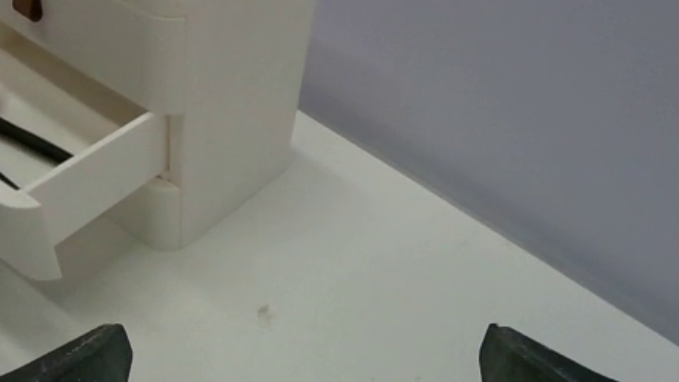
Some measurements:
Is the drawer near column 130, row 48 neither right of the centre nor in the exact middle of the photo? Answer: yes
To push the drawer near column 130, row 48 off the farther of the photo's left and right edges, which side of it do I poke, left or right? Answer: left
